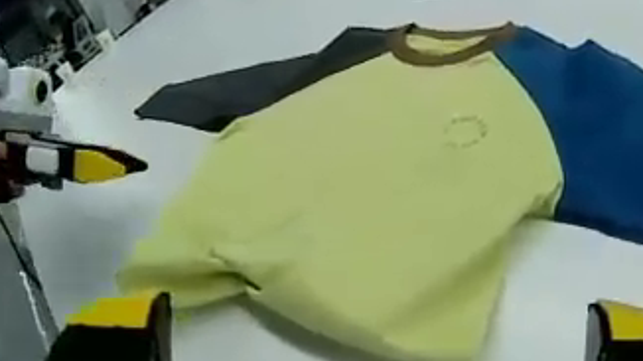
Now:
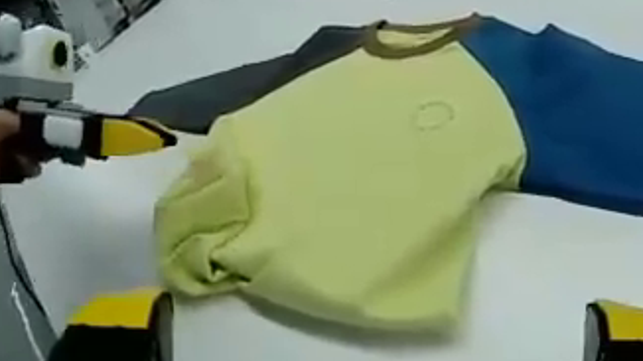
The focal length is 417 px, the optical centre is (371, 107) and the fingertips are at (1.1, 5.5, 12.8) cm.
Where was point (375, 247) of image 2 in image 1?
[399, 273]
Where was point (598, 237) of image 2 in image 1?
[633, 273]
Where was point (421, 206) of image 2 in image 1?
[450, 231]
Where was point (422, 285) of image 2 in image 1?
[446, 315]
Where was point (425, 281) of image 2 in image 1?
[449, 311]
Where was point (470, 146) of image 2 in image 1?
[503, 169]
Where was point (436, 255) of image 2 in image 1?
[463, 284]
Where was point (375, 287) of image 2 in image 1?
[397, 313]
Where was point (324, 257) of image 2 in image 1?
[344, 279]
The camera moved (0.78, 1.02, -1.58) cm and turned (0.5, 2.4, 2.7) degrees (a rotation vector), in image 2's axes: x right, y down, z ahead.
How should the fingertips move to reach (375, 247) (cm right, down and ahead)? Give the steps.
In image 1: (399, 273)
Lens distortion: too large to triangulate
Depth by eye ≈ 20.5 cm
Right of the camera ≈ 0.2 cm
Down from the camera ≈ 7.2 cm
From the fingertips = (right, down, depth) - fingertips = (0.2, 7.2, 20.5) - (1.1, 5.5, 12.8) = (-0.9, 1.7, 7.7) cm
If I closed now, would that point be between the fingertips? no
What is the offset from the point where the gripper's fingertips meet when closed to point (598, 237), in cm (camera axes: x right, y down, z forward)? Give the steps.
In image 1: (633, 273)
Lens distortion: too large to triangulate
Depth by eye ≈ 18.3 cm
Right of the camera ≈ 11.6 cm
Down from the camera ≈ 6.7 cm
From the fingertips = (right, down, depth) - fingertips = (11.6, 6.7, 18.3) - (1.1, 5.5, 12.8) = (10.5, 1.2, 5.5) cm
If I closed now, would that point be between the fingertips? no
